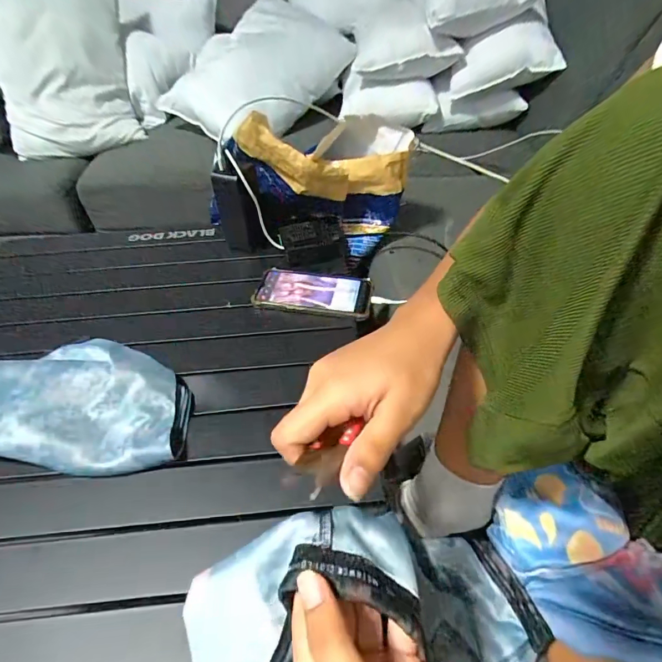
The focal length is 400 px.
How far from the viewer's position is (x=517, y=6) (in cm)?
87.7

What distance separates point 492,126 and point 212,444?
3.583 feet

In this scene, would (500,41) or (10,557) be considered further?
(500,41)

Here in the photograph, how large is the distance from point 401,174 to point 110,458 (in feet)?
1.790

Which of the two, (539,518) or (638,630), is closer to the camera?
(638,630)

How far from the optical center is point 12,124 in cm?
98.7

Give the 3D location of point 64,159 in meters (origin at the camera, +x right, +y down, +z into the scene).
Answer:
(-0.698, -0.449, 1.042)

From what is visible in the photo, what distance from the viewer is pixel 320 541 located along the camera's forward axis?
20.0cm

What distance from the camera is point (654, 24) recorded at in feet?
2.556

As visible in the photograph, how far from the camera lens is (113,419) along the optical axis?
0.414 metres

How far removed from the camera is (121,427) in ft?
1.339

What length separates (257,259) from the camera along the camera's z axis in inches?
26.12

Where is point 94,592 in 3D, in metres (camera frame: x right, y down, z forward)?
(-0.196, 0.217, 0.330)

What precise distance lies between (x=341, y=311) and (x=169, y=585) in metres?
0.352

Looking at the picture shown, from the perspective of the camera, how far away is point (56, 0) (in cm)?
94.1

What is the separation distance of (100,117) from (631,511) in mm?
1341

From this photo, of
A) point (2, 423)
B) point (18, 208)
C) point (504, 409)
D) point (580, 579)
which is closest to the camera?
point (504, 409)

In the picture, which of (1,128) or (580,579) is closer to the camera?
(580,579)

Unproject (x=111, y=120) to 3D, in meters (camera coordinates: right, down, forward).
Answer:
(-0.585, -0.563, 1.063)

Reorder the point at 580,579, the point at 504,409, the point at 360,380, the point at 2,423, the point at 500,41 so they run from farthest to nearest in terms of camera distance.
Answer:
the point at 500,41
the point at 2,423
the point at 580,579
the point at 504,409
the point at 360,380

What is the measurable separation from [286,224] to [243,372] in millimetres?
320

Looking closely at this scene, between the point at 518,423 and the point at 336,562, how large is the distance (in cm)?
14.2

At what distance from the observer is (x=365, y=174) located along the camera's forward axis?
645 millimetres
